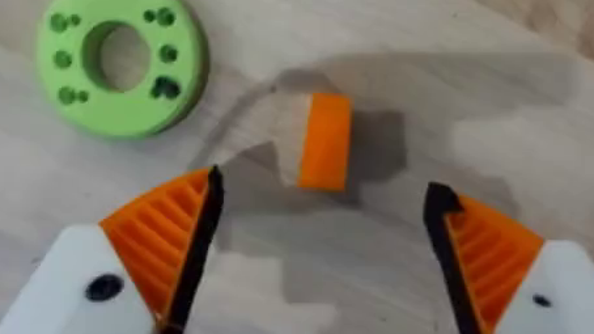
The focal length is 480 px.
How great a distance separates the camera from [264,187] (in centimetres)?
28.9

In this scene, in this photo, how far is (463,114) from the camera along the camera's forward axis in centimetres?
27.6

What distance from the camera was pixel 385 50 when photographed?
10.76 inches

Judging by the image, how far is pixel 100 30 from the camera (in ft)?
0.876

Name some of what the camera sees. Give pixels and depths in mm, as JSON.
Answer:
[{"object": "bright green disc", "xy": [124, 54], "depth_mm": 281}]

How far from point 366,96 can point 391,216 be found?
0.074 meters

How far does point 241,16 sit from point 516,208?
0.198m

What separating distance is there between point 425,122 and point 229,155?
4.63 inches

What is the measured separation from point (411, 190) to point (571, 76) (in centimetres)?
11.3

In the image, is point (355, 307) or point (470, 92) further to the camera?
point (355, 307)

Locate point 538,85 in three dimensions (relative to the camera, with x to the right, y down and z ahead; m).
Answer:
(0.140, -0.047, 0.272)

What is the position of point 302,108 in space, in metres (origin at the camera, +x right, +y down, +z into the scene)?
(0.004, -0.035, 0.281)

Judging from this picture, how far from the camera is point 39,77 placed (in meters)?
0.286

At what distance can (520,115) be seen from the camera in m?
0.275

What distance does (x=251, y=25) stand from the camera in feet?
0.904

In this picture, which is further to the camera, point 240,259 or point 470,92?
point 240,259

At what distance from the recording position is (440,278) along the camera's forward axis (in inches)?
11.49
